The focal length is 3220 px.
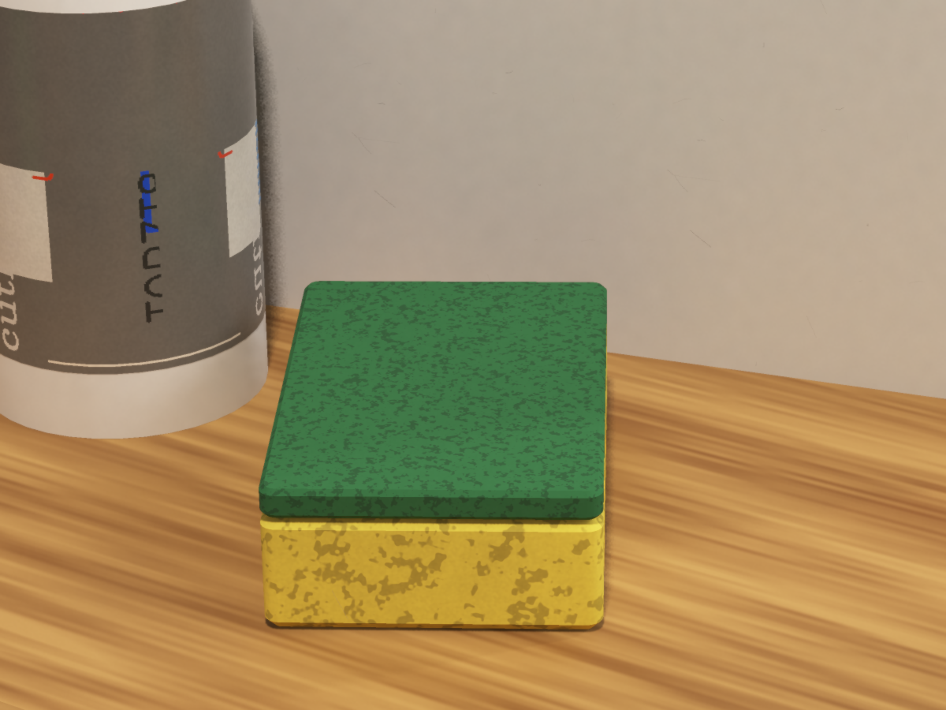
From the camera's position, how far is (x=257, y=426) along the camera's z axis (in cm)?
68.2

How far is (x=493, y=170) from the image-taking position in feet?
2.31

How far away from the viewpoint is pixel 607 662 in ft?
1.94

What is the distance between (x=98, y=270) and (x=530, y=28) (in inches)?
4.21

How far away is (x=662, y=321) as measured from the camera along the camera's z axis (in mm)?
705

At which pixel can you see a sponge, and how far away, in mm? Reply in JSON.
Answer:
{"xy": [439, 457], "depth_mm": 601}

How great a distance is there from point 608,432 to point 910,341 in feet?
0.22

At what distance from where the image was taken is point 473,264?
2.349ft

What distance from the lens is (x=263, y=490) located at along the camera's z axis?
591mm

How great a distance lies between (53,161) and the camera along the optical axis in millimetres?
652

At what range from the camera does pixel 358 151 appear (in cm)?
71.5

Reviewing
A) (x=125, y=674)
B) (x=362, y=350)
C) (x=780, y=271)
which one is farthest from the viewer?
(x=780, y=271)

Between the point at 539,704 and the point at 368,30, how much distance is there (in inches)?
7.33

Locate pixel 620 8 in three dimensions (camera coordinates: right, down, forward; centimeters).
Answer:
(3.1, -7.3, 67.9)

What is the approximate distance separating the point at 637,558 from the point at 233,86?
0.427 ft

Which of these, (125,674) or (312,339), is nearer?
(125,674)

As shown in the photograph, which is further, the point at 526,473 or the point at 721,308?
the point at 721,308

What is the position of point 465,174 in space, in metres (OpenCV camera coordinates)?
(-0.002, -0.040, 0.708)
